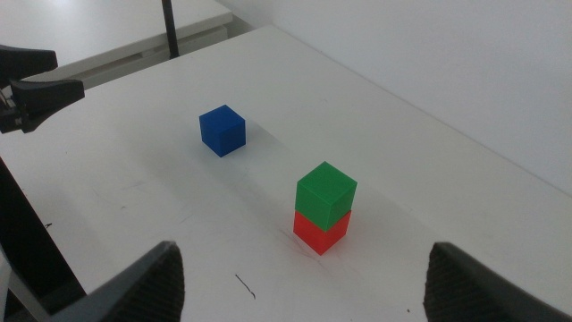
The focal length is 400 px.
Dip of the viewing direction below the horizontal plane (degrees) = 46
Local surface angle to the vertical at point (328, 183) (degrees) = 89
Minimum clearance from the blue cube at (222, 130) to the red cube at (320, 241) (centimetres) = 17
